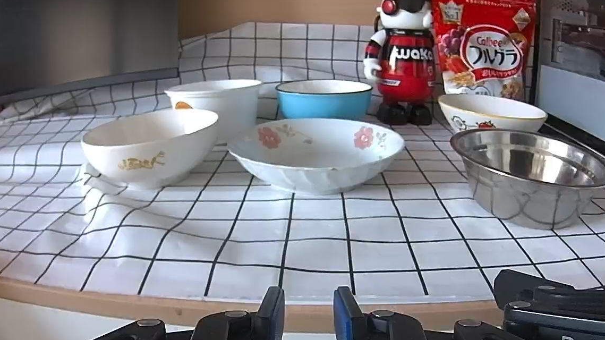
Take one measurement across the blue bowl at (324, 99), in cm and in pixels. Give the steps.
Actual size: about 12.7 cm
Opposite edges: (277, 98), (370, 100)
Size in the image = sqrt((370 - 277)^2 + (100 - 98)^2) = 93 px
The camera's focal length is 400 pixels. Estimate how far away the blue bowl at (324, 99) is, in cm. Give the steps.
Depth = focal length * actual size / size in the image = 400 * 12.7 / 93 = 54.6 cm
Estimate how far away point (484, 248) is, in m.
0.291
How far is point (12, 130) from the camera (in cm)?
54.5
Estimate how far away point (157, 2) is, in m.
0.573
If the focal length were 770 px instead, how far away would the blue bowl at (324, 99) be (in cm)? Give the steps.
Depth = focal length * actual size / size in the image = 770 * 12.7 / 93 = 105.2 cm
